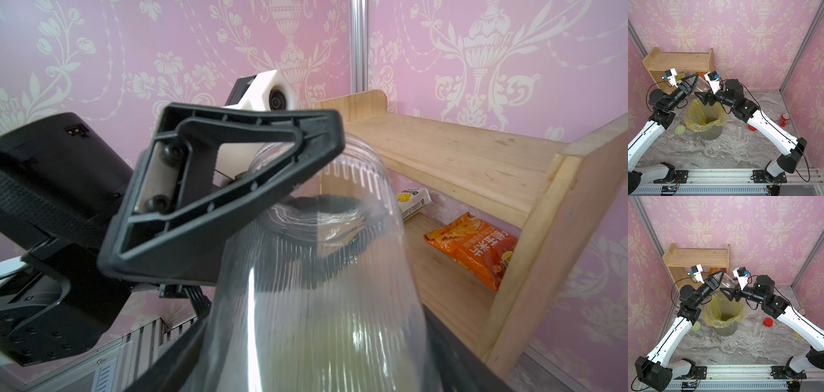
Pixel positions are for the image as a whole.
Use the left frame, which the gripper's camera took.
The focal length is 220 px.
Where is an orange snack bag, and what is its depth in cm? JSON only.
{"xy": [472, 248], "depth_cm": 37.3}
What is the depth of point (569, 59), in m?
0.317
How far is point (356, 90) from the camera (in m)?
0.675
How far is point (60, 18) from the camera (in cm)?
36.5
